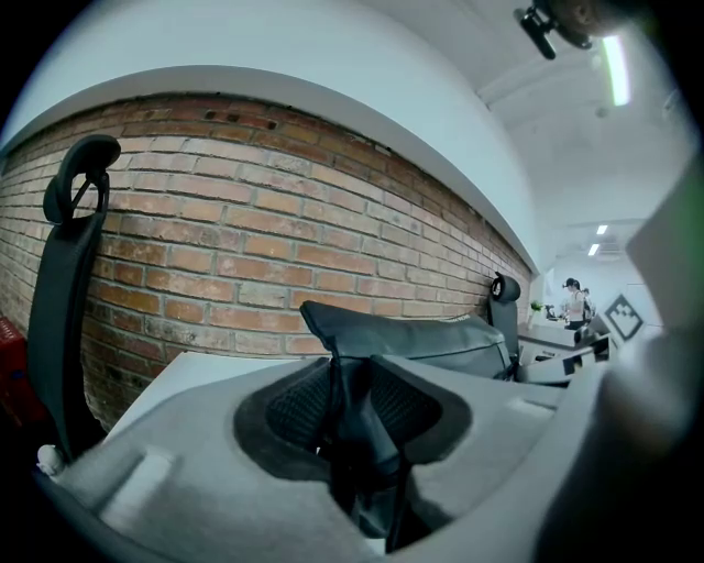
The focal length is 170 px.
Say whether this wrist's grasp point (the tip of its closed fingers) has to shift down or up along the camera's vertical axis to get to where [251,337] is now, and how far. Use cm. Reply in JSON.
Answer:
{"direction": "down", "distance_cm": 8.3}

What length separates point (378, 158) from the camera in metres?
0.488

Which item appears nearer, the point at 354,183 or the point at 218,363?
the point at 218,363

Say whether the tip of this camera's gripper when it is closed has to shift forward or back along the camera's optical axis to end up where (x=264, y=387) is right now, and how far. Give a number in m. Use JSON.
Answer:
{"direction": "back", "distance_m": 0.052}

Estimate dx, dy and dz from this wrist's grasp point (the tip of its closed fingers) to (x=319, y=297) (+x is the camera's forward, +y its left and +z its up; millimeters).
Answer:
(313, 92, 8)

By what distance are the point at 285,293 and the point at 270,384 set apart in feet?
1.140

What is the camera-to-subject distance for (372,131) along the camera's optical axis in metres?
0.399

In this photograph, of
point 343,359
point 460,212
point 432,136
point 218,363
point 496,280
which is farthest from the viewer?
point 496,280

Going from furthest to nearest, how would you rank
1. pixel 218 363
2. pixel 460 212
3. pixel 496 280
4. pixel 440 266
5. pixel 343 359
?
1. pixel 496 280
2. pixel 460 212
3. pixel 440 266
4. pixel 218 363
5. pixel 343 359

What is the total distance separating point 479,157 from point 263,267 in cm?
90.3

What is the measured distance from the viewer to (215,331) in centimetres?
31.2

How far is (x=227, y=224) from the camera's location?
1.051 feet

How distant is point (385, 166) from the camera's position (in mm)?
500

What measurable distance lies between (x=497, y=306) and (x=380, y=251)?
2.517 ft

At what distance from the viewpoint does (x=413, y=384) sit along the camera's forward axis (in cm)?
6.2

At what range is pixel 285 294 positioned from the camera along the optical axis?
1.262 ft

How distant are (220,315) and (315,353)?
0.254 meters

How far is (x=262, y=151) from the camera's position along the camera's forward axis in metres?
0.339

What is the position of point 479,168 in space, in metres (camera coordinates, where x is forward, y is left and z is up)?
(0.535, -0.550, 0.483)

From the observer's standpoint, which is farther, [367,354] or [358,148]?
[358,148]

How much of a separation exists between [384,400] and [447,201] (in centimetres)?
81.8

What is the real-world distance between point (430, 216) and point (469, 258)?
0.348 m

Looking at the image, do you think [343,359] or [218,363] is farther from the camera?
[218,363]

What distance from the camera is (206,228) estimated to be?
0.299 metres

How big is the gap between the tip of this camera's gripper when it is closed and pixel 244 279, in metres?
0.350

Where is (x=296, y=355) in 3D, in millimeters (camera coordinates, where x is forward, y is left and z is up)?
(397, 144, -197)

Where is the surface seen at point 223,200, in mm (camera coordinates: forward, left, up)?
(312, 302, 187)
